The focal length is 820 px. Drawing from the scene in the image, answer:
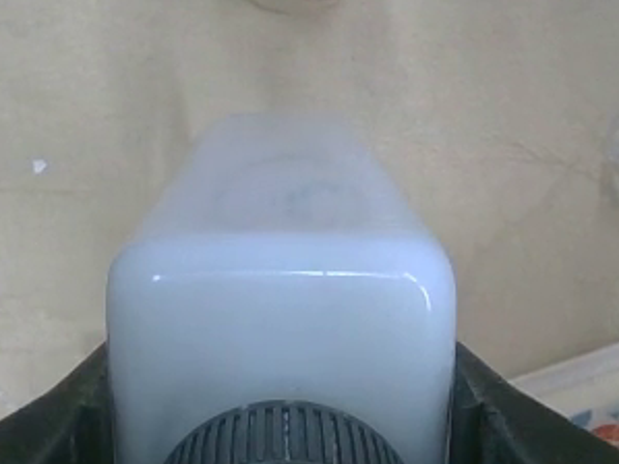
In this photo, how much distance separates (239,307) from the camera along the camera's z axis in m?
0.104

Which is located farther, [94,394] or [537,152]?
[537,152]

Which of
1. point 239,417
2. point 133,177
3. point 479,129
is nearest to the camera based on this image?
point 239,417

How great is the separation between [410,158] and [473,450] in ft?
0.899

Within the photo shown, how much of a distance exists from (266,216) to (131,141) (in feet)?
0.757

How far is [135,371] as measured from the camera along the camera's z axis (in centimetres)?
10.5

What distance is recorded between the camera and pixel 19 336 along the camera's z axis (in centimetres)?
33.4

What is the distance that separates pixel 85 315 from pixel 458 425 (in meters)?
0.261

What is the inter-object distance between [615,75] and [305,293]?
12.65 inches

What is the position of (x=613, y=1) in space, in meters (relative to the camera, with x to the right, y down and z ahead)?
(0.139, -0.105, 0.375)

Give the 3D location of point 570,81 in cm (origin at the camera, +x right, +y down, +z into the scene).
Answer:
(11.9, -6.8, 37.5)

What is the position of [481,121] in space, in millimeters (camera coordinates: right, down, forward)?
(77, -50, 368)

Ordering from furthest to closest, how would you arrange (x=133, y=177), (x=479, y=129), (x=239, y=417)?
(x=479, y=129)
(x=133, y=177)
(x=239, y=417)

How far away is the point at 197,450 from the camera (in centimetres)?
9.6

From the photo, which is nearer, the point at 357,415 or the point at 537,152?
the point at 357,415

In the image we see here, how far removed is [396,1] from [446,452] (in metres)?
0.276

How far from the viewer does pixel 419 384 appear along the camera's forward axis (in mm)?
107

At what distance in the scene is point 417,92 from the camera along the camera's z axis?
35.9 cm

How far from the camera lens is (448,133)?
0.365 metres

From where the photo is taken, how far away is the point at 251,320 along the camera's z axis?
104 millimetres

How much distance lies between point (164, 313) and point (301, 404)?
2.1 cm

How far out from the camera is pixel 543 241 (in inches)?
15.12

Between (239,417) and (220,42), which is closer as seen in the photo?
(239,417)
